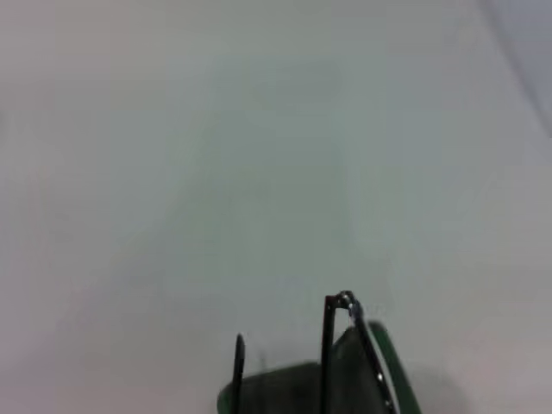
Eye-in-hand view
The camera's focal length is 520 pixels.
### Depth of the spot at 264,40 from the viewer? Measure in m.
0.423 meters

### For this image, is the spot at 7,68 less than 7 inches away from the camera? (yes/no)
no

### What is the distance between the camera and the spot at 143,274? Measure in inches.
11.7 inches

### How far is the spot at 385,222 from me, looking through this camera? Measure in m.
0.362 meters

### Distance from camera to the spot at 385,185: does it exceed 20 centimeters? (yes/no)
yes

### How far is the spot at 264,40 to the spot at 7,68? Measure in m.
0.189 meters

